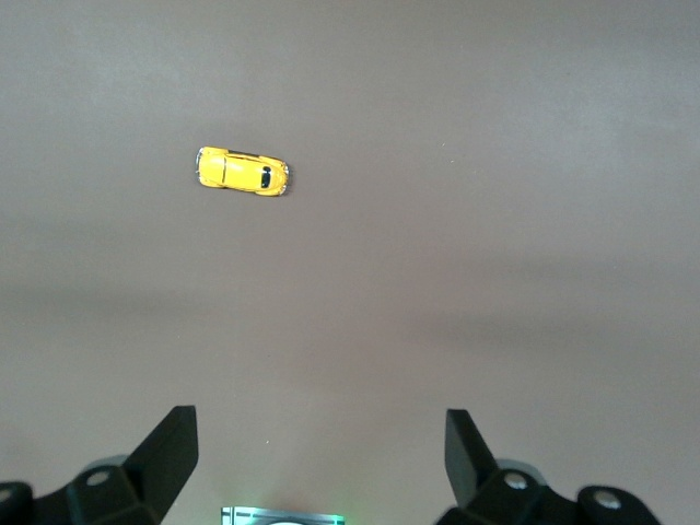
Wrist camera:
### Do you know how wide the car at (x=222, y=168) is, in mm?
about 43 mm

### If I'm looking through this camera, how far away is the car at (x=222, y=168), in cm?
about 49.7 cm

